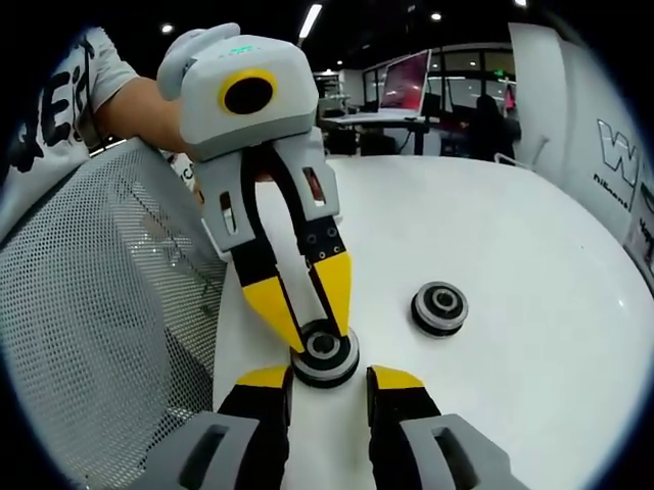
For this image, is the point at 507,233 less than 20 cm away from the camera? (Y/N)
N
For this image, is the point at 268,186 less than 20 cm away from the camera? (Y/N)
N
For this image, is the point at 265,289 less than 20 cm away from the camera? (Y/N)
Y
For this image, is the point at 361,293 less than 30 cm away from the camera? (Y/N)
Y
